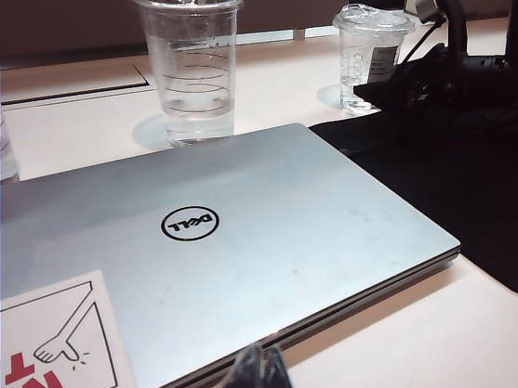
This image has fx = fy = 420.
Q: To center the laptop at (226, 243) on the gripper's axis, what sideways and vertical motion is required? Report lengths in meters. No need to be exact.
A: 0.05 m left / 0.09 m down.
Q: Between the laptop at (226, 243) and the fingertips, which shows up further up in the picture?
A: The laptop at (226, 243).
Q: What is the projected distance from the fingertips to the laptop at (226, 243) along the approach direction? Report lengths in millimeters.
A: Around 175 mm.
